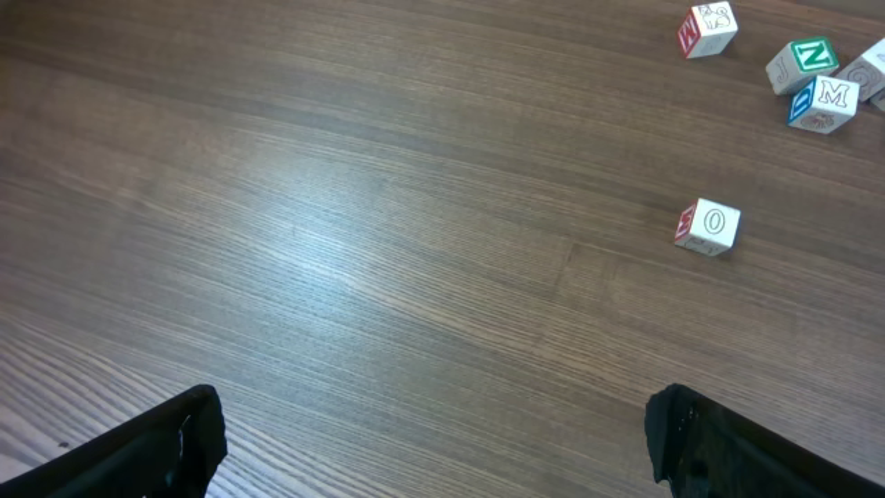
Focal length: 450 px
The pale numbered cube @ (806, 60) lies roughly 444 millimetres from the fingertips.
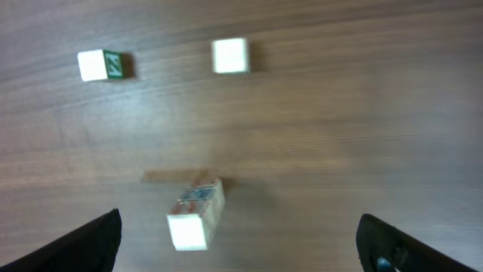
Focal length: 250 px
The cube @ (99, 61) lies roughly 248 millimetres from the fingertips.
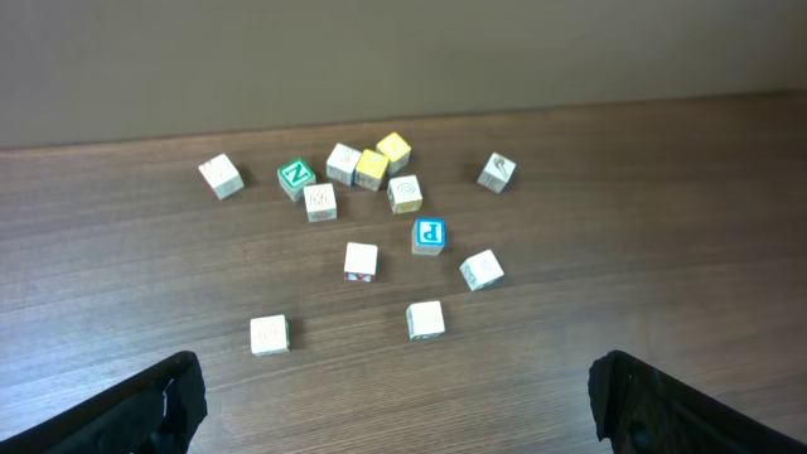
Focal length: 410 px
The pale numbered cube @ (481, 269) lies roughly 334 millimetres from the fingertips.
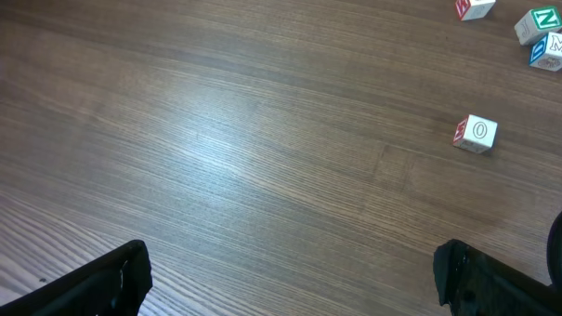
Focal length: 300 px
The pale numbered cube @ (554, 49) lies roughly 412 millimetres from the fingertips.
